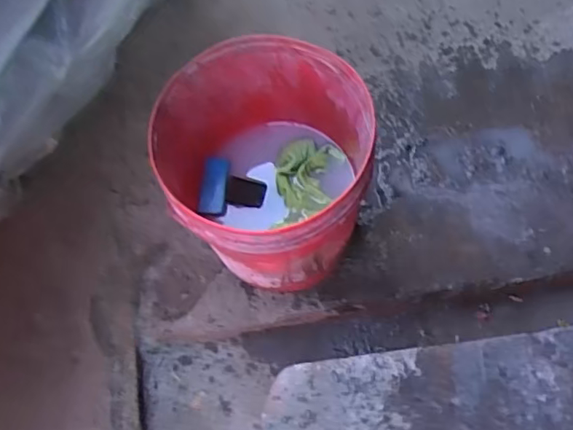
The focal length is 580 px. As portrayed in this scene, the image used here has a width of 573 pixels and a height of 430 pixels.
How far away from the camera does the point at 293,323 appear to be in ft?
3.557

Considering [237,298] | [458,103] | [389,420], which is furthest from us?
[458,103]

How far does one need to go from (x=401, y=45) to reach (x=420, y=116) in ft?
0.608

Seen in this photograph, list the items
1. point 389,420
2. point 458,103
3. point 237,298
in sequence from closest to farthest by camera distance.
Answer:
point 389,420
point 237,298
point 458,103

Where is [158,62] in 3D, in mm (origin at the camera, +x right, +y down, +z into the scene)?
(-283, -339, 1295)

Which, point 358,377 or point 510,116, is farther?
point 510,116

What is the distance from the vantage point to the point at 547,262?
42.20 inches

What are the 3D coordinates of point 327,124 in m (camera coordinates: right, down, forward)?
(0.072, -0.157, 1.004)

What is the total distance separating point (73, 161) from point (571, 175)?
1037 millimetres

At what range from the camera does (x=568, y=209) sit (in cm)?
110.5

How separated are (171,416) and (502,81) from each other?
0.961m

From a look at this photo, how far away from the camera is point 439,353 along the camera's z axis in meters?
0.622

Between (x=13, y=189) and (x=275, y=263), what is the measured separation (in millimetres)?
556

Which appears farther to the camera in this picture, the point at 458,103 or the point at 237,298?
the point at 458,103

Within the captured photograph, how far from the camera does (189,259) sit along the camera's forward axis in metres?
1.140

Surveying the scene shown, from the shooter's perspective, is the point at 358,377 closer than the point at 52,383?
Yes

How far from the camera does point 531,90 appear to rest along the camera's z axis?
1202 mm

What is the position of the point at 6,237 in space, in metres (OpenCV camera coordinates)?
(-0.523, 0.043, 1.110)

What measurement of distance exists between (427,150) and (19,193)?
813mm

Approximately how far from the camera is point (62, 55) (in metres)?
1.000

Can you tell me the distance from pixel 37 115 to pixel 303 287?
53.0 cm

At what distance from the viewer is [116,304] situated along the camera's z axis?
3.761ft

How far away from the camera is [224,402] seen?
1.096m
